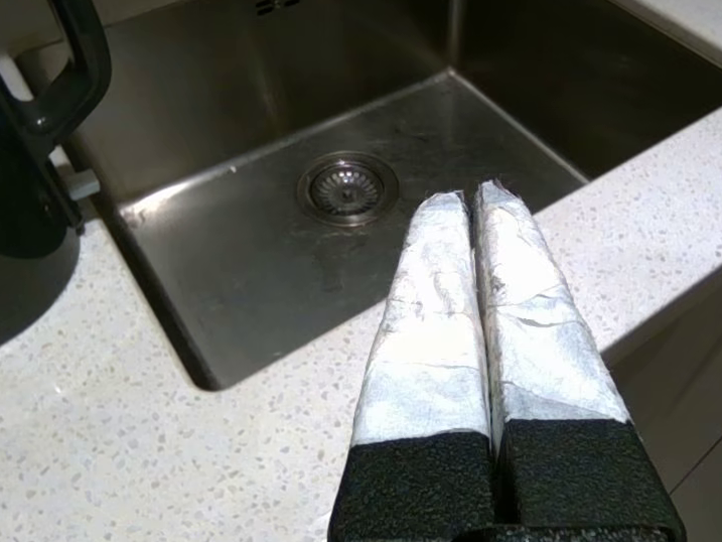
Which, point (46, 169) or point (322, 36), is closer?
point (46, 169)

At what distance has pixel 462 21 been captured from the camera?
2.631ft

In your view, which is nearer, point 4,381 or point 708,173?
point 4,381

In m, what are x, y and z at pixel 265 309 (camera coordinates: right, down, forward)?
(-0.091, 0.037, 0.653)

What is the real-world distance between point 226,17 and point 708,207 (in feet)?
1.575

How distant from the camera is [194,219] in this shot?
71.9cm

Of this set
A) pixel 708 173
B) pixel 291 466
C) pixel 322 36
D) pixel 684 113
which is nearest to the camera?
pixel 291 466

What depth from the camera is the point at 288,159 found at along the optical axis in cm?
77.7

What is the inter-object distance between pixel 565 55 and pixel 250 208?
38.0 centimetres

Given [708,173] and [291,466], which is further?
[708,173]

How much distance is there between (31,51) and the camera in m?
0.550

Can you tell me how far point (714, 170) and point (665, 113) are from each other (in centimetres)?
19.6

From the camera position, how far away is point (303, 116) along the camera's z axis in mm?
788

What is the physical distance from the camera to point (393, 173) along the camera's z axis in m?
0.759

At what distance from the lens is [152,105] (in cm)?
66.4

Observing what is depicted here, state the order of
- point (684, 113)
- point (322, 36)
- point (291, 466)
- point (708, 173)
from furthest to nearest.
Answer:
point (322, 36) → point (684, 113) → point (708, 173) → point (291, 466)

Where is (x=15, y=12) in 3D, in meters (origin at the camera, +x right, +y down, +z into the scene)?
(-0.293, -0.221, 0.573)

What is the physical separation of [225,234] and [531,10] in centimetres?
41.2

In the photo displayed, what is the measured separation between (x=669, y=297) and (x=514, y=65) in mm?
467

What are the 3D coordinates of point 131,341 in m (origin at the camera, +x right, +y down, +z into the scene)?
(-0.126, 0.038, 0.375)

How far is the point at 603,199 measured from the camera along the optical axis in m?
0.423

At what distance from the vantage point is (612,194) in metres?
0.425

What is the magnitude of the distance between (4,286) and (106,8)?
33.4 centimetres
